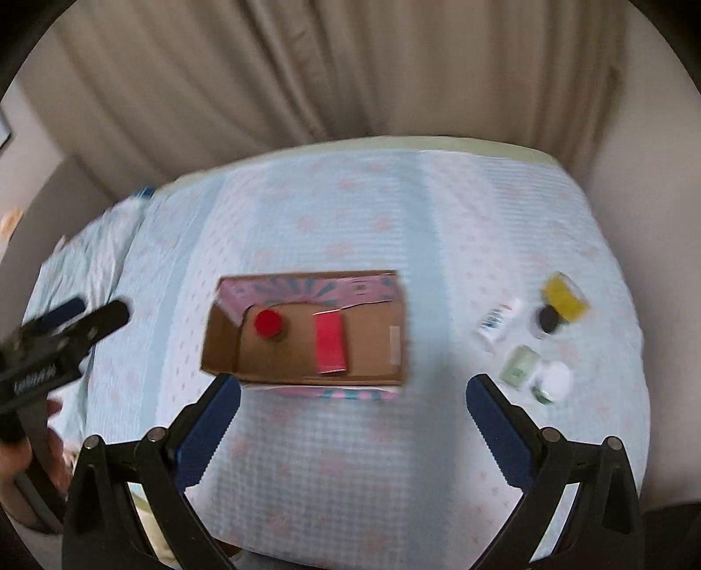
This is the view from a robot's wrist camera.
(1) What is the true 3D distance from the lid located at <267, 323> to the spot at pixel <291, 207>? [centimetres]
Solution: 28.3 centimetres
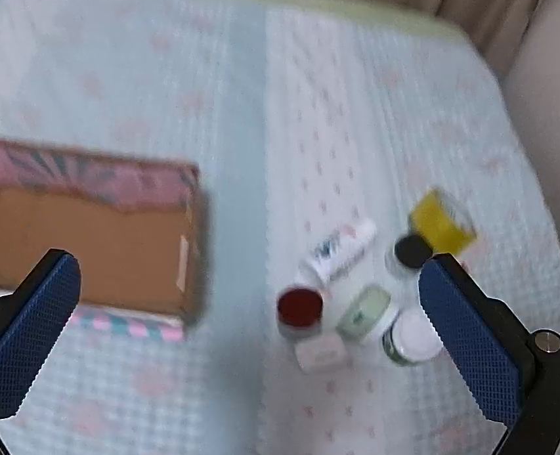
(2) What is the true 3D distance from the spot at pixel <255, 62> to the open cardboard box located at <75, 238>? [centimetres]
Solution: 39.7 centimetres
